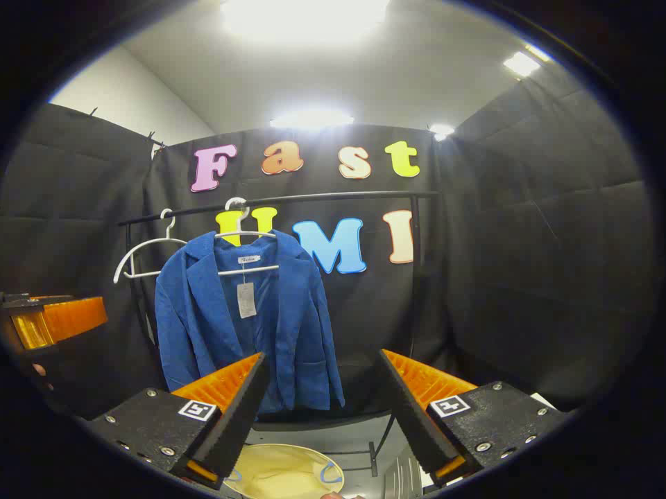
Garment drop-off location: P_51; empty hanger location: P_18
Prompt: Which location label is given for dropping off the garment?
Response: P_51

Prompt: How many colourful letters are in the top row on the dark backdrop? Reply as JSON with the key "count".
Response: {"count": 4}

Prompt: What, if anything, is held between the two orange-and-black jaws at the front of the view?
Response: Nothing

Prompt: Depth estimate for the black rail at (333, 197), please.
Response: 18.6 inches

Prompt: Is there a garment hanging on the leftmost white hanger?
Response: No, it is empty

